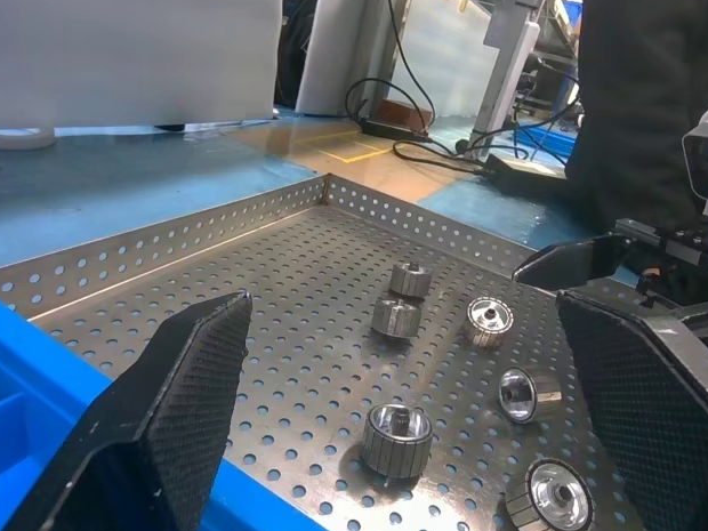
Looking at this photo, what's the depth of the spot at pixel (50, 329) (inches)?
The distance from the camera to the spot at pixel (50, 329) is 10.6in.

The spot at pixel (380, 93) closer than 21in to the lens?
Nope

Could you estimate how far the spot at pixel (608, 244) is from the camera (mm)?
From where the picture was taken, the spot at pixel (608, 244) is about 248mm away.

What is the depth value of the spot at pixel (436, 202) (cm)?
From the viewpoint of this photo, the spot at pixel (436, 202) is 66.4cm away.

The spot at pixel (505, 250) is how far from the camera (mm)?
The depth of the spot at pixel (505, 250) is 482mm.

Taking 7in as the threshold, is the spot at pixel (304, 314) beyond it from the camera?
Yep

